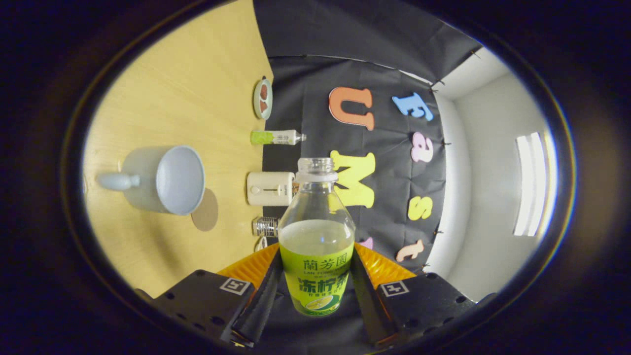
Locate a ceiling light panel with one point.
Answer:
(530, 184)

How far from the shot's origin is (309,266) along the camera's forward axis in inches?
3.61

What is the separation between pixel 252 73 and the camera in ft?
1.409

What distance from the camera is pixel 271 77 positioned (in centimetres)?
64.1

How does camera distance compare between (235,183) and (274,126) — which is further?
(274,126)

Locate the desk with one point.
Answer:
(187, 88)

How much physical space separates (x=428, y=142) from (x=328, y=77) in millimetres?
814

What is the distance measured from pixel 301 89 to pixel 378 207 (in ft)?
2.849

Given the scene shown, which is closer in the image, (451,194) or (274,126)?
(274,126)

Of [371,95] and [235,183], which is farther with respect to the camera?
[371,95]

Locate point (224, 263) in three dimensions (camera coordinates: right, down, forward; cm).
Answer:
(-26.4, 26.0, 31.7)

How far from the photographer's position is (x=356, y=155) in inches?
31.70

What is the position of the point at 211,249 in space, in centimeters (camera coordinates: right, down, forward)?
(-26.0, 19.1, 27.8)

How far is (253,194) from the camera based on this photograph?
0.485 metres

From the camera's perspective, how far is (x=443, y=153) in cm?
92.5

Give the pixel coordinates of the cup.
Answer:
(165, 180)

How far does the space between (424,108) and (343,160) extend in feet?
2.738

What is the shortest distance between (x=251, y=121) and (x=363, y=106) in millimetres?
613

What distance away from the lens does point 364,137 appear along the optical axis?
0.807 m

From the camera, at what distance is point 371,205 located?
853 mm
